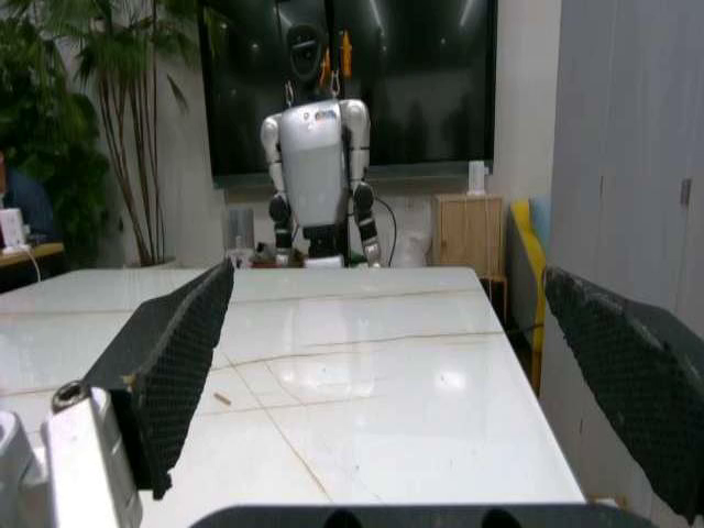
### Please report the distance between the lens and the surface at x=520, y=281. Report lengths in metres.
2.006 metres.

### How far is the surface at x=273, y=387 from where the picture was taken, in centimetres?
49.0 centimetres.

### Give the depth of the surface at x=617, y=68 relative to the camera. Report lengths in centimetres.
109.8 centimetres.

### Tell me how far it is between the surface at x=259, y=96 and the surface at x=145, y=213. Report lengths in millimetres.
1078 millimetres.

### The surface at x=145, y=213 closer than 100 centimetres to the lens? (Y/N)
N.

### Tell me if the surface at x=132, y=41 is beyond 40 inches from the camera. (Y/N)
Y.

